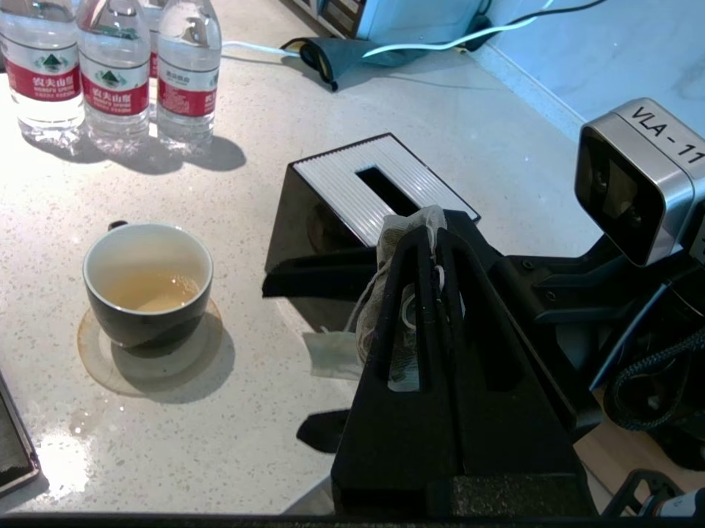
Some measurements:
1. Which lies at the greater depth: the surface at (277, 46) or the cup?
surface at (277, 46)
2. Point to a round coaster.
(150, 353)
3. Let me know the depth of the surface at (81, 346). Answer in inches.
16.9
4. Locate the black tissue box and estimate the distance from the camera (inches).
(361, 199), 16.2 inches
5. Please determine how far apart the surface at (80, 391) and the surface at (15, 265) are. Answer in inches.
5.6
